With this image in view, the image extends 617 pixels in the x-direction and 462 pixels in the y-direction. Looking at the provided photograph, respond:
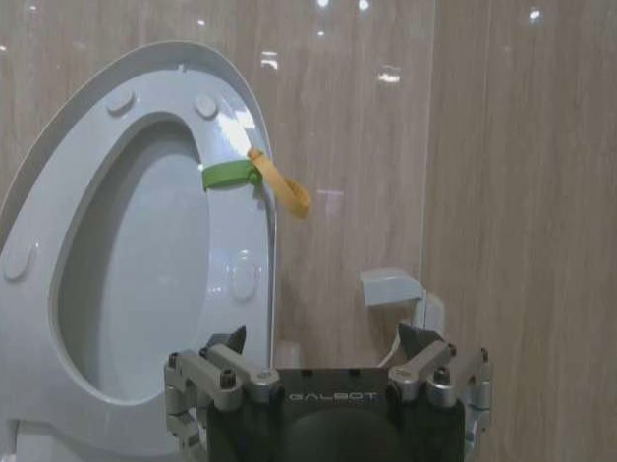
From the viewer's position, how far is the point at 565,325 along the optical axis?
1.023 ft

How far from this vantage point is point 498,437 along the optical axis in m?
0.401

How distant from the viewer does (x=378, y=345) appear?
0.674 m

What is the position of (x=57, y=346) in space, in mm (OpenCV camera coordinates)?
(-313, 108, 391)

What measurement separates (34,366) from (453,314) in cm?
62.4

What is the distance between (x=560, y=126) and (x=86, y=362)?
635mm

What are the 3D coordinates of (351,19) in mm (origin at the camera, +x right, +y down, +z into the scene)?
(98, -366, 732)

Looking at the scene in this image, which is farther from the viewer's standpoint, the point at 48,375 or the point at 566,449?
the point at 48,375

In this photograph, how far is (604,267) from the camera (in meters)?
0.276

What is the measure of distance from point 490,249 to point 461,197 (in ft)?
0.451

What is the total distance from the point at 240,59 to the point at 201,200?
0.382m

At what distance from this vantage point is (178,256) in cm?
45.7

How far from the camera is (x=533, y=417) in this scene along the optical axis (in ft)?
1.124

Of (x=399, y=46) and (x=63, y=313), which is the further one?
(x=399, y=46)

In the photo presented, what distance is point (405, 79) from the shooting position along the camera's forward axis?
716 millimetres

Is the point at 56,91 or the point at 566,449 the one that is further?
the point at 56,91

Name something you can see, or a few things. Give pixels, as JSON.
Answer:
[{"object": "raised seat ring", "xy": [240, 232]}]

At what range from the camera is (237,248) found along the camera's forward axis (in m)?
0.377
